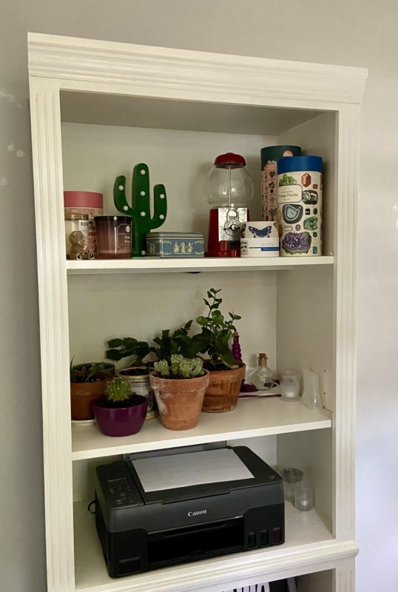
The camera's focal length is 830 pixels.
1. What's the camera's distance to the black canon printer at (186,507)? Report lengths in centimetres. Spell it out.
one hundred eighty-nine centimetres
2. Taking depth into account, what's the distance between the printer paper on scanner at (191,469) and the flatbed scanner lid at (198,474)? Report lengths in centimetres. Spell it out.
four centimetres
3. From where this photo was taken, how far away is the printer paper on scanner at (191,469)? Report lengths in centimetres. Spell it out.
two hundred two centimetres
4. Length of the straight line joining pixel (78,52) and the black canon printer at (186,507)? Report lengths in centimetres. Spell it out.
one hundred three centimetres
5. Depth of pixel (330,347) minus depth of pixel (78,52)? Report lengths in centimetres. Spell it out.
twenty-seven centimetres
6. Find the distance between the flatbed scanner lid at (198,474) and the camera. Report lengths in centimetres. Spell it out.
one hundred ninety-nine centimetres
7. Work out which of pixel (342,212) and pixel (270,41) is closer to the camera.
pixel (342,212)
8. So how far is pixel (330,347) from pixel (342,212)? Report lengths in centimetres. Spell it out.
thirty-two centimetres
